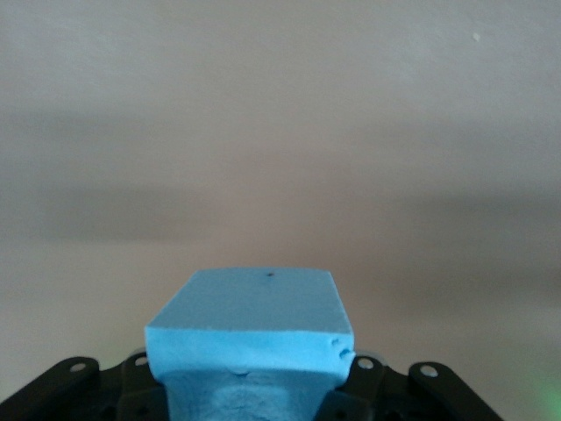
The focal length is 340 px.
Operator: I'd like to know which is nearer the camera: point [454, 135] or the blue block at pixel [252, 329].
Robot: blue block at pixel [252, 329]
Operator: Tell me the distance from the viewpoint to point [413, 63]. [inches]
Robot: 13.8
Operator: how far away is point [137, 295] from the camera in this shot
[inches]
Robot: 17.6
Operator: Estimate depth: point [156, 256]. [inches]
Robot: 16.8
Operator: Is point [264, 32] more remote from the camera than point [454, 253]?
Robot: nope
